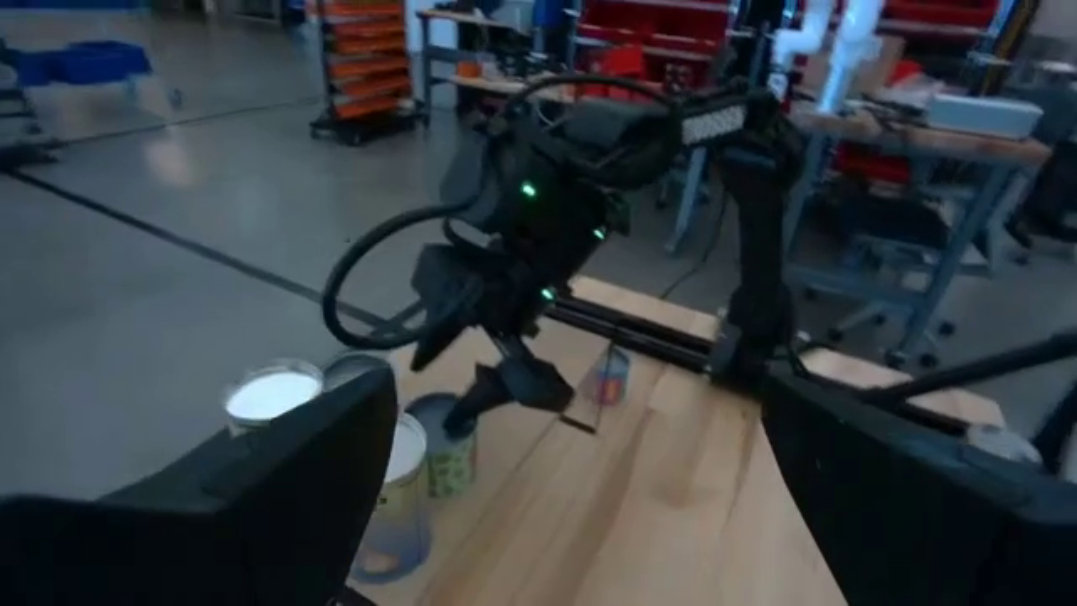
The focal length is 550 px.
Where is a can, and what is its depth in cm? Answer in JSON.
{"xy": [450, 453], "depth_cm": 41.7}
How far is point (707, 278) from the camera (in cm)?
304.0
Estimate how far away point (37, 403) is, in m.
1.862
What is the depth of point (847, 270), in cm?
253.0
